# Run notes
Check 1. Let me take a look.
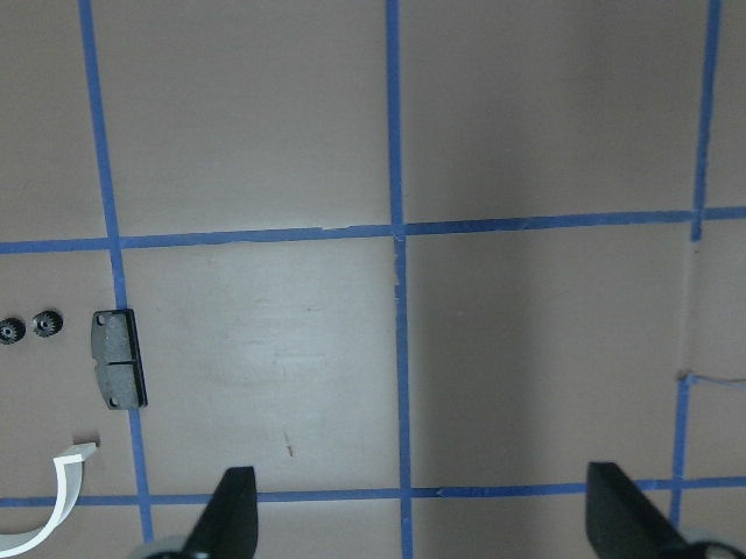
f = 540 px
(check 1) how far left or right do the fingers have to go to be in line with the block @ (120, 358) left by 23.3 cm
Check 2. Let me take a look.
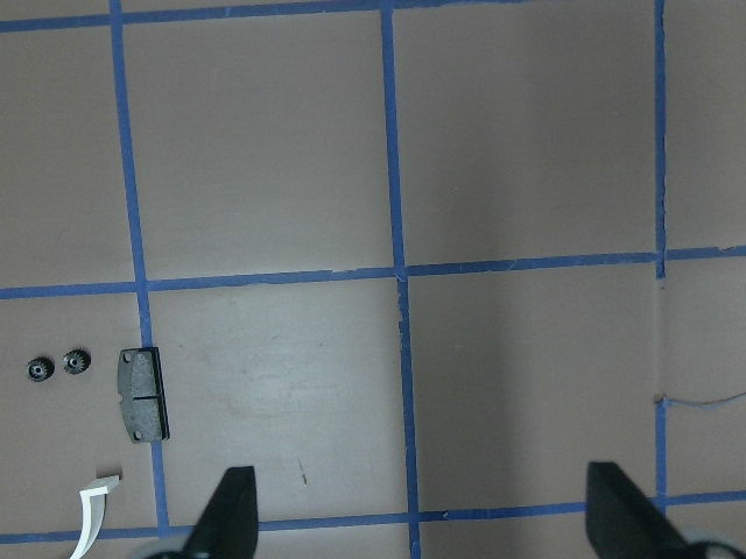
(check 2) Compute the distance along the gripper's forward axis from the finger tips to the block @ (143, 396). 32.8 cm
